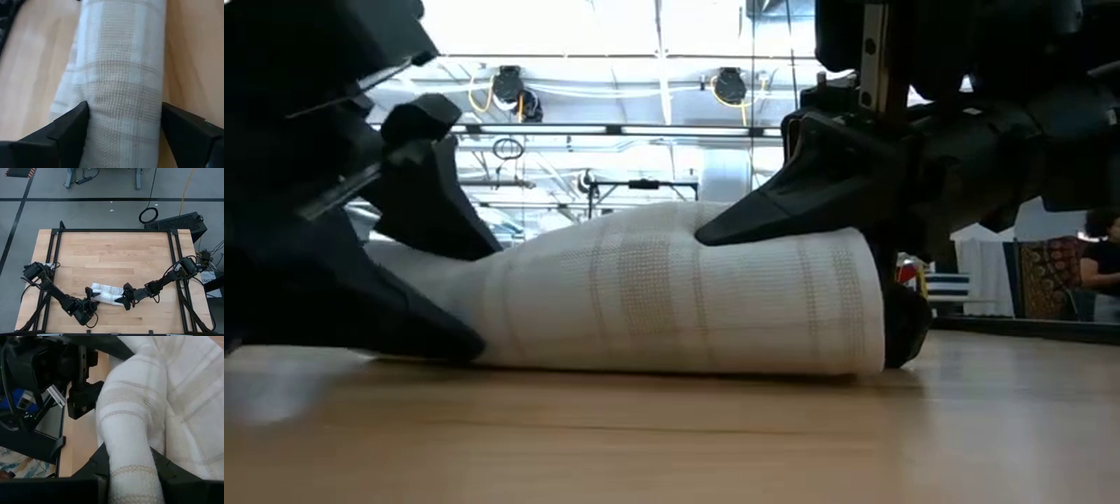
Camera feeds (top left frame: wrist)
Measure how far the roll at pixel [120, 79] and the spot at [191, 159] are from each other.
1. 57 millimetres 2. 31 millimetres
1
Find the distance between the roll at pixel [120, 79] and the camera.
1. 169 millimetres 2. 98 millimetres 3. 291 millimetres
2
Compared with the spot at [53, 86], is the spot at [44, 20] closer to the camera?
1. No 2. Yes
1
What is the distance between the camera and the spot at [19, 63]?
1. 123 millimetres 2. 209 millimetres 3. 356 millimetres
3
